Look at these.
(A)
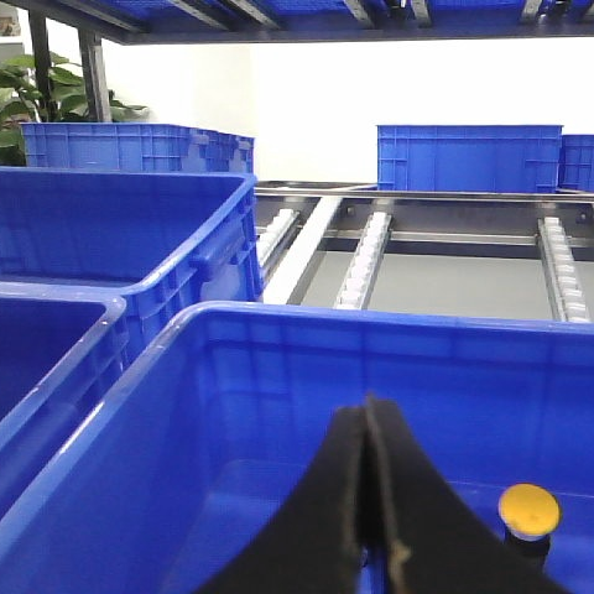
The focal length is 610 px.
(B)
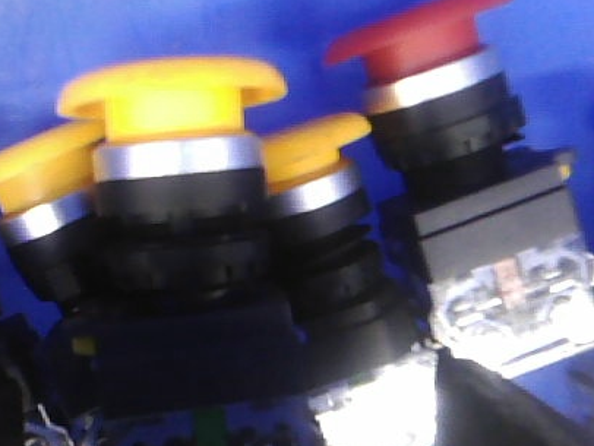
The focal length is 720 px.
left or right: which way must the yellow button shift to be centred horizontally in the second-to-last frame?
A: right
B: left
B: left
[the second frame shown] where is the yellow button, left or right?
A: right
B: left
B: left
